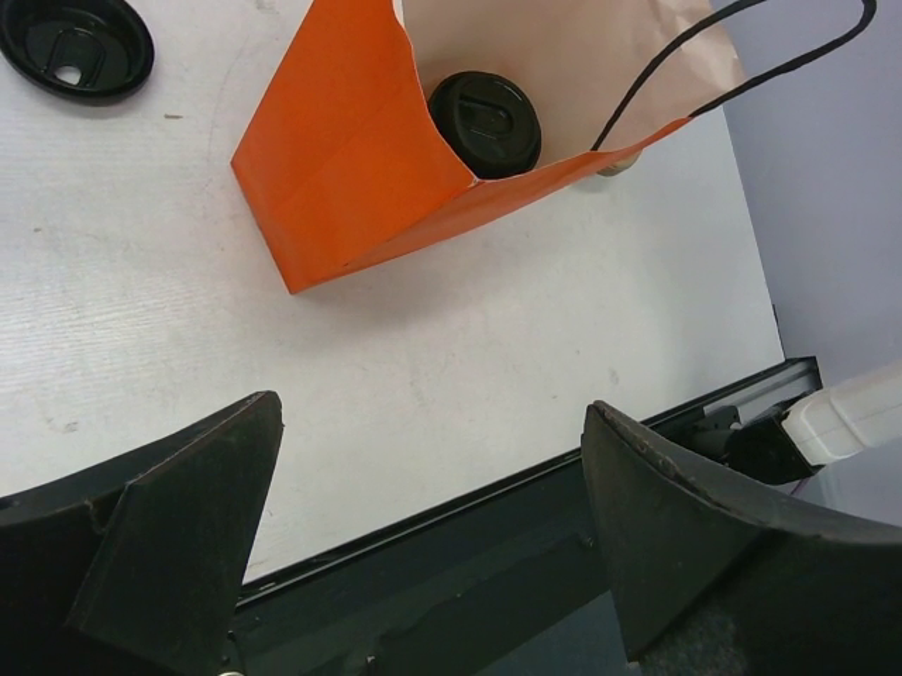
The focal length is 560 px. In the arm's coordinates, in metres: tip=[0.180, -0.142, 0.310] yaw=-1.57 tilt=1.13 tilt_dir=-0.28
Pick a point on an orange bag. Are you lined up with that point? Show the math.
Orange bag: pixel (353, 182)
Where the gripper would land if lowered vertically: (236, 423)
Offset right in the image ~ 0.019 m
Offset up in the image ~ 0.120 m
Image right, in the arm's axes = (cos(yaw), sin(yaw)) = (cos(-1.57), sin(-1.57)) = (0.001, -1.000)
Image up, in the arm's axes = (-sin(yaw), cos(yaw)) = (1.000, 0.001)
Move = offset right * image right + offset up * image up = 0.019 * (0.001, -1.000) + 0.120 * (1.000, 0.001) = (0.120, -0.019) m
Goal = tip + move = (0.180, -0.142) + (0.120, -0.019) = (0.300, -0.161) m
Distance to move = sqrt(0.120**2 + (-0.019)**2) = 0.121 m
Lined up (within 0.02 m)? 0.121 >= 0.02, so no
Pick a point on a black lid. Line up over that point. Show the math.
Black lid: pixel (86, 49)
Where the gripper would land if lowered vertically: (236, 423)
Offset right in the image ~ -0.119 m
Offset up in the image ~ 0.250 m
Image right, in the arm's axes = (cos(yaw), sin(yaw)) = (cos(-1.57), sin(-1.57)) = (0.001, -1.000)
Image up, in the arm's axes = (-sin(yaw), cos(yaw)) = (1.000, 0.001)
Move = offset right * image right + offset up * image up = -0.119 * (0.001, -1.000) + 0.250 * (1.000, 0.001) = (0.250, 0.119) m
Goal = tip + move = (0.180, -0.142) + (0.250, 0.119) = (0.430, -0.023) m
Distance to move = sqrt(0.250**2 + 0.119**2) = 0.277 m
Lined up already (within 0.02 m)? 0.277 >= 0.02, so no
